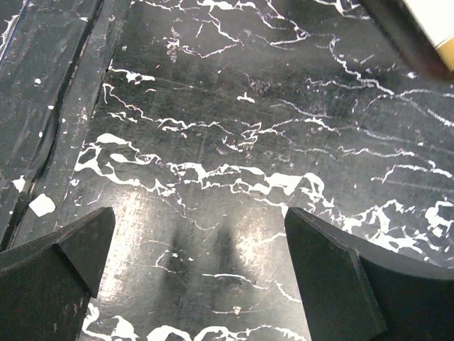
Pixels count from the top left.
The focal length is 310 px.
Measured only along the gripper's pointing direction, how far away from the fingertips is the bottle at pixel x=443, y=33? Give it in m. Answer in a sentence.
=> The approach depth from the fingertips to the bottle at pixel x=443, y=33 is about 0.114m.
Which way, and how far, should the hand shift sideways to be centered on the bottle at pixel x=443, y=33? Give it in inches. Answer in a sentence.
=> The side-to-side move that centers the gripper on the bottle at pixel x=443, y=33 is 6.3in right.
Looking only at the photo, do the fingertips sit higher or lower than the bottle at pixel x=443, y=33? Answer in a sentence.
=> The fingertips are lower in the photo.
